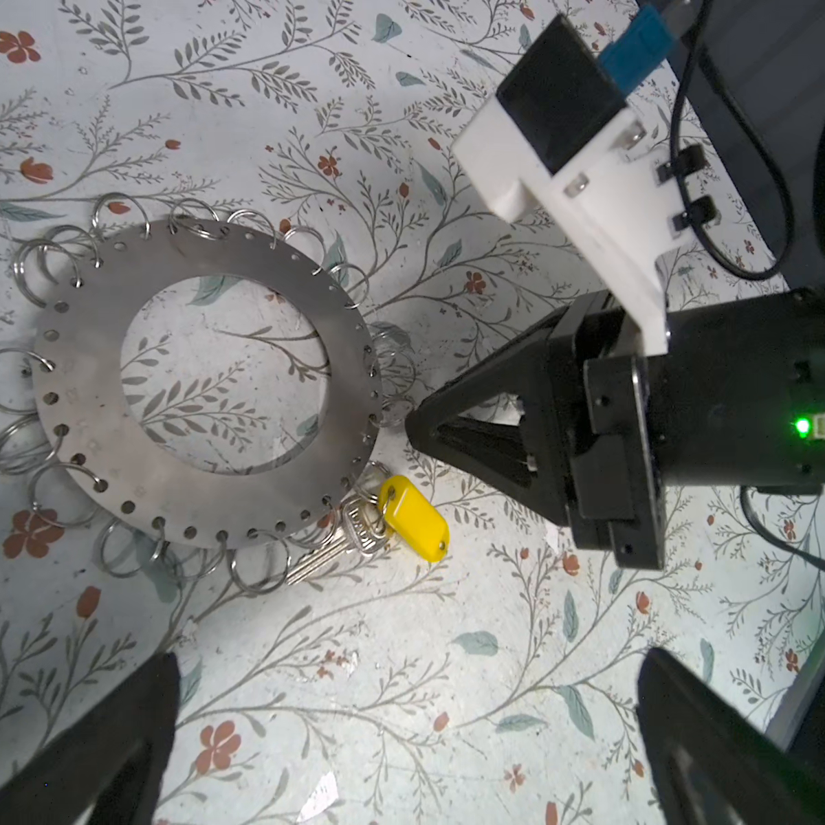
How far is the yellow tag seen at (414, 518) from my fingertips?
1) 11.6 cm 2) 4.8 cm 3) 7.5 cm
1) 11.6 cm

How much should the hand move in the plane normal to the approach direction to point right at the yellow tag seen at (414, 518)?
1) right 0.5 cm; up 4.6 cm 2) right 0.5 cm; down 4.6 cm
2) right 0.5 cm; down 4.6 cm

